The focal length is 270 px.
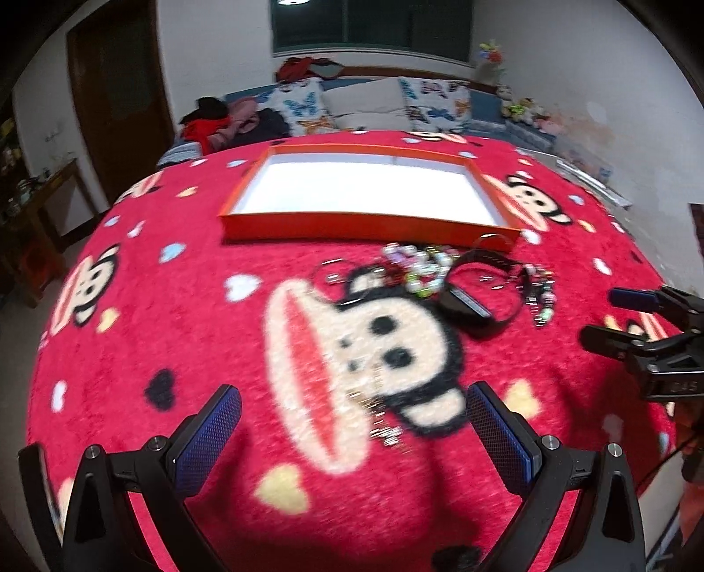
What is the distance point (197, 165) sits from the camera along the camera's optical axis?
414 mm

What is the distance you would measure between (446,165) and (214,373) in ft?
1.315

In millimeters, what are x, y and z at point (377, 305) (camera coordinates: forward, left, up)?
(201, -18, 0)

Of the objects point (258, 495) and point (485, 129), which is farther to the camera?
point (485, 129)

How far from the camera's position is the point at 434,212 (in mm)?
284

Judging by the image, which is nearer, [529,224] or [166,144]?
[529,224]

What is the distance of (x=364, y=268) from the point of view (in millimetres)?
226

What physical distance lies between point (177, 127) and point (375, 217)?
2.132m

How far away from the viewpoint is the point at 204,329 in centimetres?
18.5

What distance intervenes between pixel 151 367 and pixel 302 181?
10.95 inches

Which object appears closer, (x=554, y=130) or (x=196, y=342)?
(x=196, y=342)

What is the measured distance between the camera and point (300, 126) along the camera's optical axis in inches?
53.30

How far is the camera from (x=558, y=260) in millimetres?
248

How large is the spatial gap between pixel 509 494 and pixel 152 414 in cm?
24.1

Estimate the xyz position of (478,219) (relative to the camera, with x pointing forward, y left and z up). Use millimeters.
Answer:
(283, -148, 102)

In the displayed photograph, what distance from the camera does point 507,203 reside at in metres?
0.320

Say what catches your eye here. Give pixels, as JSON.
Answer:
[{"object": "dark door", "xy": [119, 88]}, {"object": "small gold chain", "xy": [379, 414]}]

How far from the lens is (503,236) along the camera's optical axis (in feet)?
0.768
